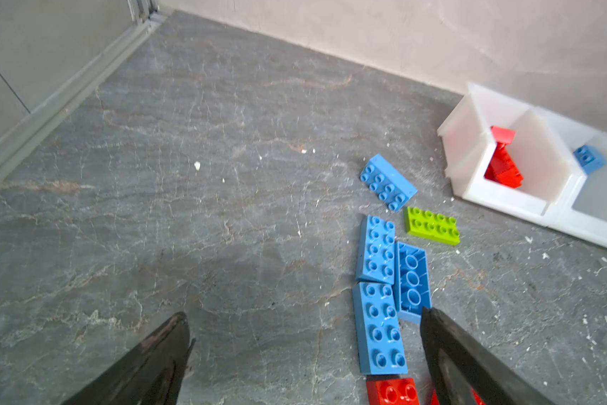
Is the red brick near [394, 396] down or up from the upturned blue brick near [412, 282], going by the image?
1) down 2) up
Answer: 1) down
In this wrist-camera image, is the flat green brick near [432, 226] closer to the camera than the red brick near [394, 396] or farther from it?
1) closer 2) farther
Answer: 2) farther
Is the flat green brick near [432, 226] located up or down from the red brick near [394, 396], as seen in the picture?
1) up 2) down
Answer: 1) up
